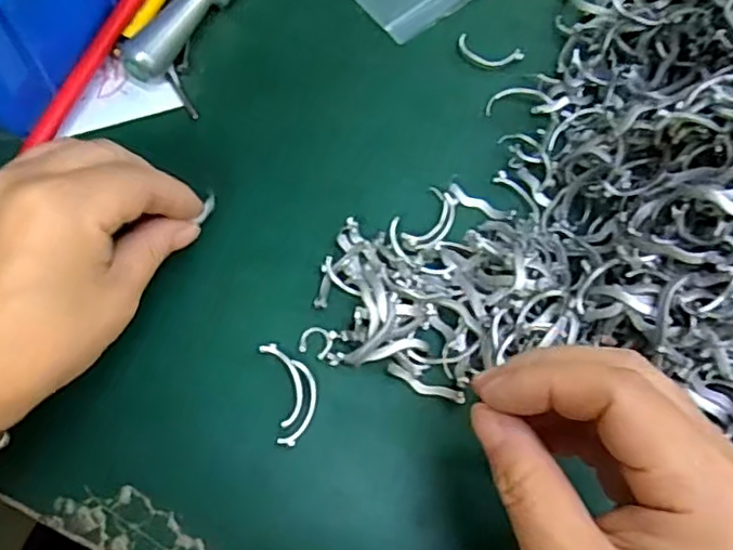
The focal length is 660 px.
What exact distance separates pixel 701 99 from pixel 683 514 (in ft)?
0.553

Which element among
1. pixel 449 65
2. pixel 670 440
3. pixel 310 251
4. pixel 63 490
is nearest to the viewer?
pixel 670 440

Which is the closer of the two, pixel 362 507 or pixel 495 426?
pixel 495 426

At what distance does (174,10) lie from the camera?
0.321 metres

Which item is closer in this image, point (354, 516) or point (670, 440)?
point (670, 440)

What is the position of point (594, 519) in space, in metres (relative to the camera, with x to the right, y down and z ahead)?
(0.066, 0.071, 0.197)

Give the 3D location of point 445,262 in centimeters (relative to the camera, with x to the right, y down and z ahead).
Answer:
(3.5, -0.6, 29.6)

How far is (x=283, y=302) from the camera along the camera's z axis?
290mm

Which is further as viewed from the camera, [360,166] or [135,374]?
[360,166]

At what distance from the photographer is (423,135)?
12.84 inches

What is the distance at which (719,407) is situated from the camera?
273mm

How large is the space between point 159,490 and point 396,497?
9.4cm

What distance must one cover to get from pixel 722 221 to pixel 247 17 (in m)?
0.242

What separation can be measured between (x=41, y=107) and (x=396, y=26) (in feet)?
0.590

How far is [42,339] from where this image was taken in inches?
8.42

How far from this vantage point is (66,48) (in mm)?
303

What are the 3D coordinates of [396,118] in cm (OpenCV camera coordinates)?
(1.5, -7.8, 32.9)

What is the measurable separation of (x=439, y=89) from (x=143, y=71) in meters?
0.144

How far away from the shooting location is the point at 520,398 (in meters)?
0.206

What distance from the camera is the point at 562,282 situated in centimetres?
29.3

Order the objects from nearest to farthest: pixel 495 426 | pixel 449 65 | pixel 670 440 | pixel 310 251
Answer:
1. pixel 670 440
2. pixel 495 426
3. pixel 310 251
4. pixel 449 65

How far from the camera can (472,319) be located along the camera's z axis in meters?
0.282

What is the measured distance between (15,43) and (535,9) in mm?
256
